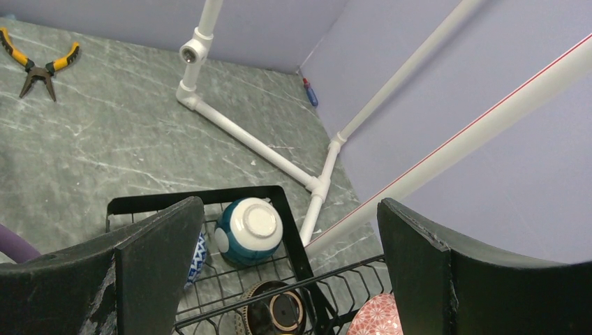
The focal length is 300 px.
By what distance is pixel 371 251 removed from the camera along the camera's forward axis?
0.709 metres

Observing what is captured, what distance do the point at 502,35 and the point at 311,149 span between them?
46.5 cm

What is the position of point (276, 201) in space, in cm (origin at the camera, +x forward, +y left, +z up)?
(58.5, 4.9, -6.8)

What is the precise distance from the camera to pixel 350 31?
817 millimetres

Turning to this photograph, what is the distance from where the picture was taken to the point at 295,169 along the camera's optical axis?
0.689 m

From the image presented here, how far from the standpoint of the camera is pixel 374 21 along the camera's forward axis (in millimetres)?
756

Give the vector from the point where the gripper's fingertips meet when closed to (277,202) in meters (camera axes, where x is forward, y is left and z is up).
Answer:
(0.434, 0.040, -0.050)

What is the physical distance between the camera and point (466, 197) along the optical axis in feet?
1.958

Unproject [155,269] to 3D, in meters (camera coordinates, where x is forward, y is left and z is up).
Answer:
(0.102, 0.049, -0.035)

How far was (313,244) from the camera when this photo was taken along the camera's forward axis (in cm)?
50.4

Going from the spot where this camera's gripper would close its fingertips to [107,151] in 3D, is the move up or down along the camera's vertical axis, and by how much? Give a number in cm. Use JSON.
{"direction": "up", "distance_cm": 4.4}

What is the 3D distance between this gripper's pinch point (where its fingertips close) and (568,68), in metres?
0.258

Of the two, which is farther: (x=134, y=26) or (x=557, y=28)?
(x=134, y=26)

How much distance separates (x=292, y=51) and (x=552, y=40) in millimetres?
619

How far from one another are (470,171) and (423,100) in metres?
0.181

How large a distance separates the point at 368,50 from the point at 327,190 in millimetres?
376

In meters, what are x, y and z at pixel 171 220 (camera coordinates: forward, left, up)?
(0.114, 0.049, -0.021)

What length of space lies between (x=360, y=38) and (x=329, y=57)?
0.387ft

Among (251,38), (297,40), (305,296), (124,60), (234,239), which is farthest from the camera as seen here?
(297,40)

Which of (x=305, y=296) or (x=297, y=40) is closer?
(x=305, y=296)

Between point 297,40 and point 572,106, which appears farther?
point 297,40

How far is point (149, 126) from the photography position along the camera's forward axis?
1.905ft

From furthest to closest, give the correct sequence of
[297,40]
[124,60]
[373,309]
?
[297,40], [124,60], [373,309]

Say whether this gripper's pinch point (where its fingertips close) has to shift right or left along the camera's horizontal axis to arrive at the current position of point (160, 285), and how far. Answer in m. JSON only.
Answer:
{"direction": "left", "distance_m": 0.044}

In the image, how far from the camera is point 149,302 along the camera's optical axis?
98mm

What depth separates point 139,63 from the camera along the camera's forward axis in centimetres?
65.4

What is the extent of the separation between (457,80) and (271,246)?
486 millimetres
